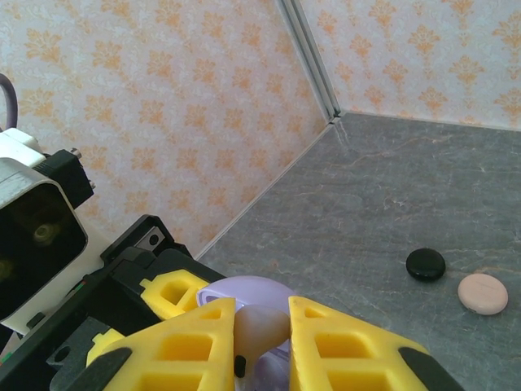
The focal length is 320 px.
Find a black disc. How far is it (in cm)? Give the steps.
Location: (426, 264)
Endpoints: (425, 248), (425, 281)
Size in pixels = 281 − 248 = 33 px
True size ≈ 4.7 cm
Distance from the camera = focal length × true size ÷ size in pixels = 320 × 4.7 ÷ 33 = 45.6 cm
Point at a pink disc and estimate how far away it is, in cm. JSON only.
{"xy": [482, 293], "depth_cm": 37.3}
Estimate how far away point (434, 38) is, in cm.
56.1
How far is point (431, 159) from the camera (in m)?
0.58
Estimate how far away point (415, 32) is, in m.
0.58
